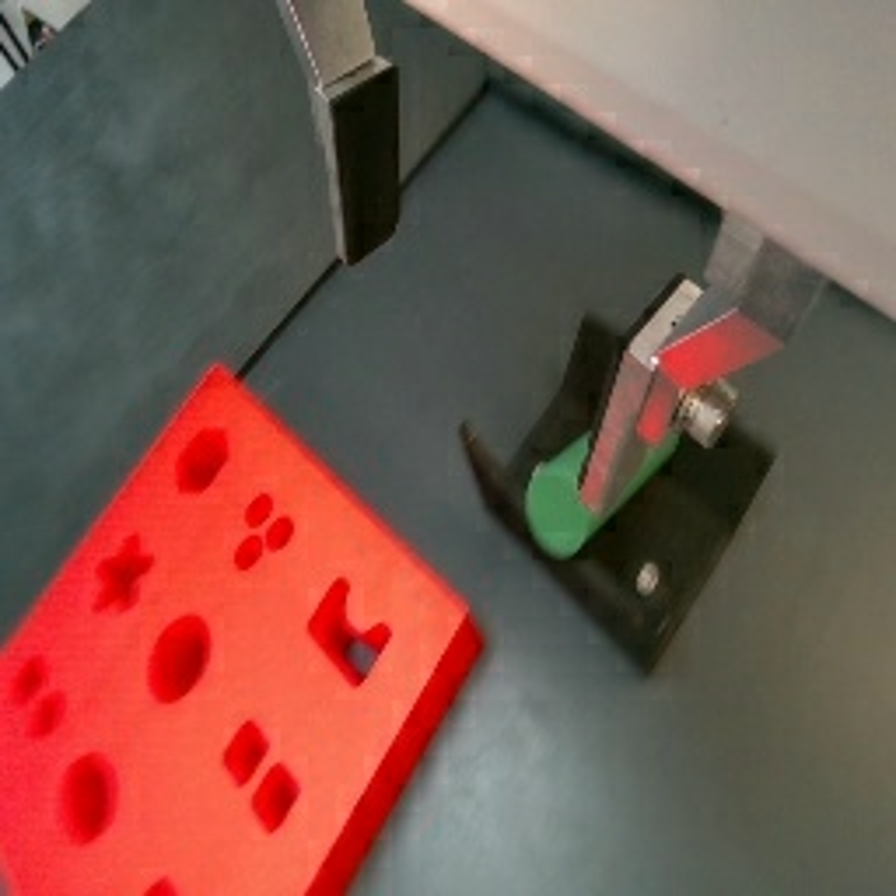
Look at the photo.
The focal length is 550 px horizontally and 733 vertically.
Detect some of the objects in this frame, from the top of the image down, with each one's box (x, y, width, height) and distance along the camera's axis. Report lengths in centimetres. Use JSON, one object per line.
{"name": "black plastic holder", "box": [462, 318, 312, 354], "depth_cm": 29.5}
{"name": "red shape sorting board", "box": [0, 368, 480, 528], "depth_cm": 29.4}
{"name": "green cylinder", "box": [525, 434, 154, 126], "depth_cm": 25.1}

